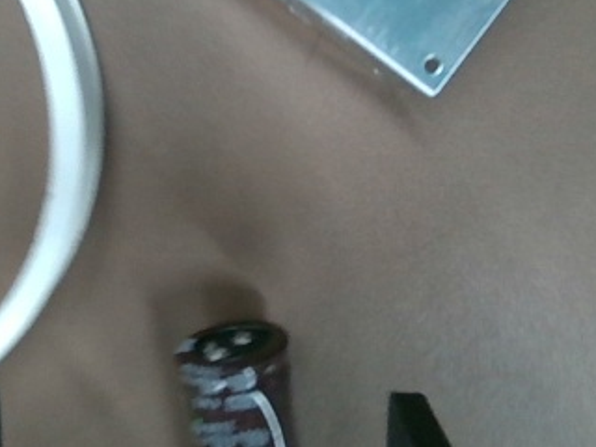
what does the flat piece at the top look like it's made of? it looks like it's made of metal.
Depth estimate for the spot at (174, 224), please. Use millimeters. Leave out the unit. 193
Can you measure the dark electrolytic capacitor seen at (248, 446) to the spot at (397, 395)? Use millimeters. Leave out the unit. 52
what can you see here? there's a dark capacitor, part of a white ring, a metal plate with a hole in it, and a small black thing at the bottom edge, all on a brown surface.
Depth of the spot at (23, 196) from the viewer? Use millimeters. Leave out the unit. 187
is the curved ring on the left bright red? no, it's white.
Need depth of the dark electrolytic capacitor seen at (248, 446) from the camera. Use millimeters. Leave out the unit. 187
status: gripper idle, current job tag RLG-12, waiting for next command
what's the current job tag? the current job tag is RLG-12.
